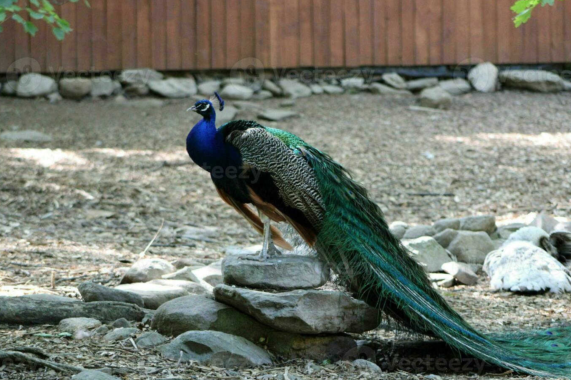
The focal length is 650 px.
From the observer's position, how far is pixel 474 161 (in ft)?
32.9

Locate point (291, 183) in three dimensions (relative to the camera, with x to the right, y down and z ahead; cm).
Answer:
(4, -5, 436)

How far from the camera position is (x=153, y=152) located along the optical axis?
10.2 meters

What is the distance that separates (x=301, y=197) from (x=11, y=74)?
9.80 metres

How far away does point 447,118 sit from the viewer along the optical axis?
38.9 ft

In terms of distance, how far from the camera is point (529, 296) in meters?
5.92

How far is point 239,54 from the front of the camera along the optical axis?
12848 mm

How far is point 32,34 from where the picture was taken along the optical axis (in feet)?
22.4

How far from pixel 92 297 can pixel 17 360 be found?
1266 millimetres

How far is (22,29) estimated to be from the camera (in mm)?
12208

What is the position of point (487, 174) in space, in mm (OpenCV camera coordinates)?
(2949, -234, 9518)

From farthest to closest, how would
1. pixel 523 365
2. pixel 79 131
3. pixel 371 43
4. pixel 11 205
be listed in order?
pixel 371 43, pixel 79 131, pixel 11 205, pixel 523 365

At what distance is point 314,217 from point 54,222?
13.8 feet

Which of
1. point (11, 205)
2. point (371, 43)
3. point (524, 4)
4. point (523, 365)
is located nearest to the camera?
point (523, 365)

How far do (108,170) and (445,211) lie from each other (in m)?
4.77

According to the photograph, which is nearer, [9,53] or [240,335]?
[240,335]

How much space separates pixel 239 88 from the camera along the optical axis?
12.7 m

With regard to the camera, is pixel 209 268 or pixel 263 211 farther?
pixel 209 268

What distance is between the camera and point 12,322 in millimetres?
4447

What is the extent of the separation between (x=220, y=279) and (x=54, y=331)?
1.72 metres

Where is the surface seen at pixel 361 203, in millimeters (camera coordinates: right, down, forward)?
(531, 97, 4540)

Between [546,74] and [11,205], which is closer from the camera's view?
[11,205]

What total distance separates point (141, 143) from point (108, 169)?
4.31ft
